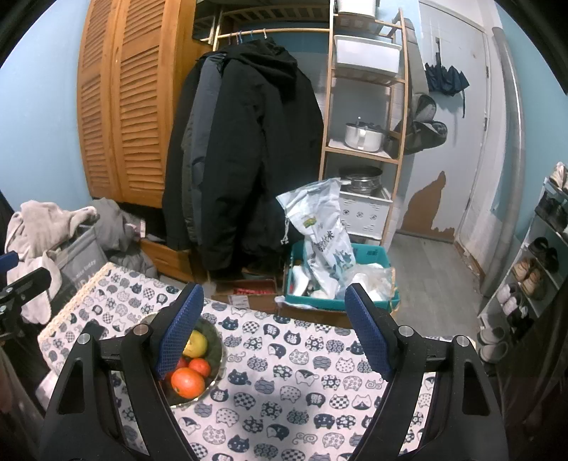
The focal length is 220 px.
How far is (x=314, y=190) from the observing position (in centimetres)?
61.8

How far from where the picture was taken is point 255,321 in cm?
47.4

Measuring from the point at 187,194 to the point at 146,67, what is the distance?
53.7cm

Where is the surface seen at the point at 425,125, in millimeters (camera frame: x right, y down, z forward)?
(550, -380, 595)

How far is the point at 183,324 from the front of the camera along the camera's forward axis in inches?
3.32

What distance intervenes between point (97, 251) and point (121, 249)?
0.794 ft

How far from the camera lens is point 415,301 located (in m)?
0.985

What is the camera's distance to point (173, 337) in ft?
0.240

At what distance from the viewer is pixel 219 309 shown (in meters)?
0.502

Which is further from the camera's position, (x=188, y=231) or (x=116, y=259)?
(x=116, y=259)

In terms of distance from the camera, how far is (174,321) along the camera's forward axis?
0.256 feet

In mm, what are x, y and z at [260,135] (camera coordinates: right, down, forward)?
(-41, -271, 593)

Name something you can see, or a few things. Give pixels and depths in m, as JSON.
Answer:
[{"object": "bowl", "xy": [214, 340], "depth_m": 0.403}]

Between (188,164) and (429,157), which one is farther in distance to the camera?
(429,157)

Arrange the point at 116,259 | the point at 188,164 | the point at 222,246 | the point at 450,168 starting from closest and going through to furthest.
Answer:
the point at 188,164 → the point at 222,246 → the point at 116,259 → the point at 450,168

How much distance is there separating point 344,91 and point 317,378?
42.69 inches

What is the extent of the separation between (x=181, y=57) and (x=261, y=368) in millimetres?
938

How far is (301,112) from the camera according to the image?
2.419 feet
